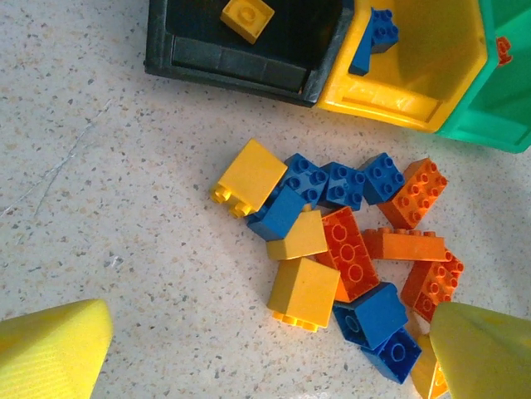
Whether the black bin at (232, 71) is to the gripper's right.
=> No
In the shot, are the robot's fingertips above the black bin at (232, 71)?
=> No
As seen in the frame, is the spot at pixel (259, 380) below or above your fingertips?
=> Below
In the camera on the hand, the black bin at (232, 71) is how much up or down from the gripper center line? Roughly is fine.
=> 5 centimeters up
